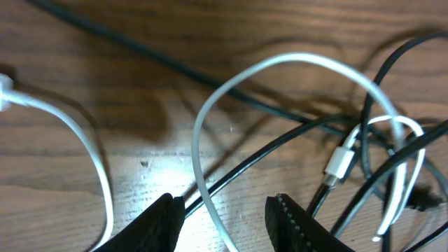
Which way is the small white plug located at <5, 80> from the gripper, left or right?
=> left
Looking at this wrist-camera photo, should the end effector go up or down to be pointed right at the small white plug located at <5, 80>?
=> up
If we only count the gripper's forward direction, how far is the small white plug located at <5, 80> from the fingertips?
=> around 0.020 m
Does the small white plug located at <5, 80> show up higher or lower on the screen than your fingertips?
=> higher
